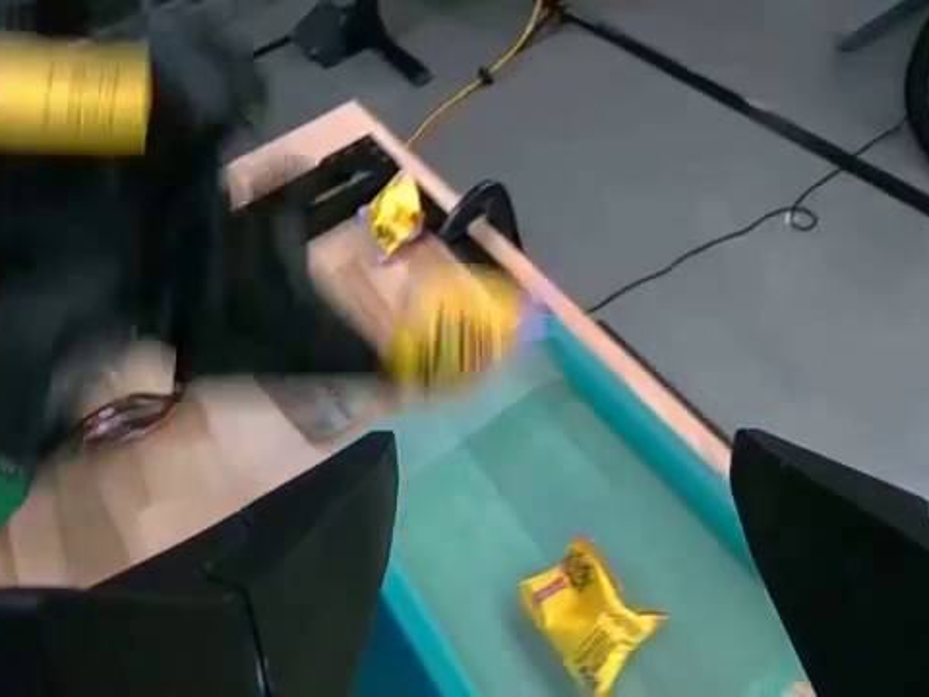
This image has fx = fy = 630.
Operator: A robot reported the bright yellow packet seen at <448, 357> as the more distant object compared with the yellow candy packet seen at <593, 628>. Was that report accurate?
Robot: no
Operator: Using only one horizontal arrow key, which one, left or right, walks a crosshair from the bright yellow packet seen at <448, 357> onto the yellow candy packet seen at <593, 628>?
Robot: right
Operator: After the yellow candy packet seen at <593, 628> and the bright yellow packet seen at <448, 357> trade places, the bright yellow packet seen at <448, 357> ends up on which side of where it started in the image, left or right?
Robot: right
